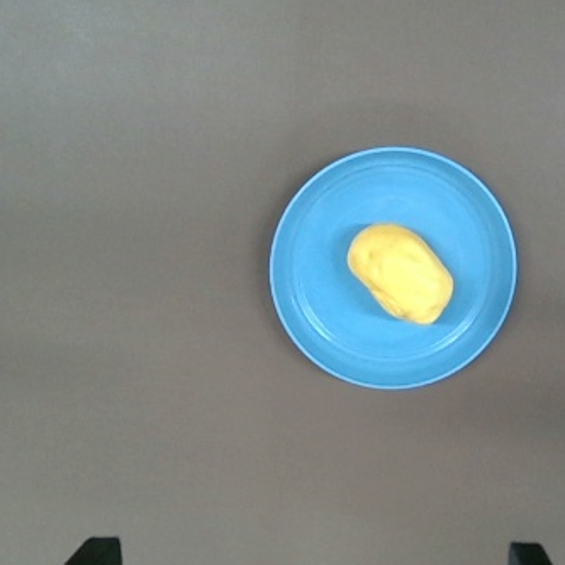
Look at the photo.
Question: How long is it, the potato at pixel x=391, y=260?
Answer: It comes to about 3.5 in.

Question: Hey, how wide's the potato at pixel x=391, y=260?
Answer: My estimate is 2.2 in.

Question: Set the gripper width for the plate at pixel x=418, y=189: how wide is it?
Answer: The plate at pixel x=418, y=189: about 7.8 in.

